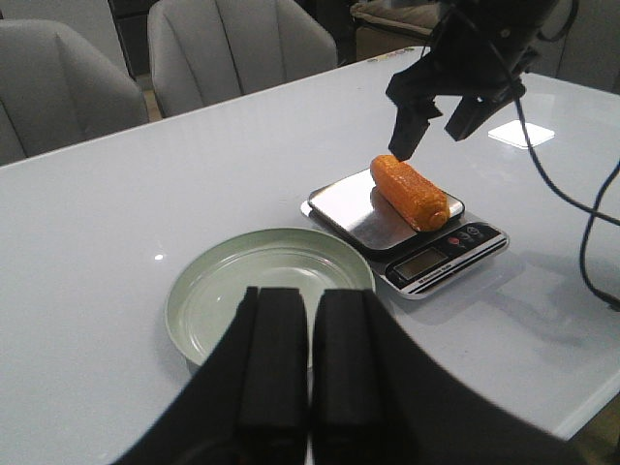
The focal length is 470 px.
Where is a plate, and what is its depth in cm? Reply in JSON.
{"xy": [311, 261], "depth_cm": 51.0}
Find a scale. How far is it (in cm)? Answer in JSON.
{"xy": [417, 262], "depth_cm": 47.5}
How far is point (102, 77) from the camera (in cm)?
101.0
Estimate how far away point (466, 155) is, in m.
0.70
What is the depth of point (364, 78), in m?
0.99
